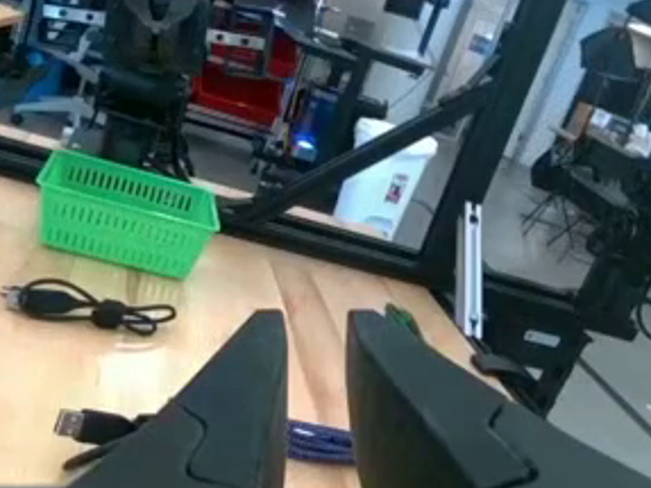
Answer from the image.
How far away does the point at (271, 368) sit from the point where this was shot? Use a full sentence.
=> The camera sees the point at (271, 368) at a depth of 3.3 inches.
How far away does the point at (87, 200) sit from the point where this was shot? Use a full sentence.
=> The camera sees the point at (87, 200) at a depth of 21.9 inches.
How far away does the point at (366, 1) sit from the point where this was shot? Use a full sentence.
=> The camera sees the point at (366, 1) at a depth of 164.8 inches.
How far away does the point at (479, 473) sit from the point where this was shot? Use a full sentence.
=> The camera sees the point at (479, 473) at a depth of 2.5 inches.
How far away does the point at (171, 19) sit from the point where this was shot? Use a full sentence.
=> The camera sees the point at (171, 19) at a depth of 20.4 inches.
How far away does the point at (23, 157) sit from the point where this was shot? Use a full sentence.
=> The camera sees the point at (23, 157) at a depth of 28.4 inches.
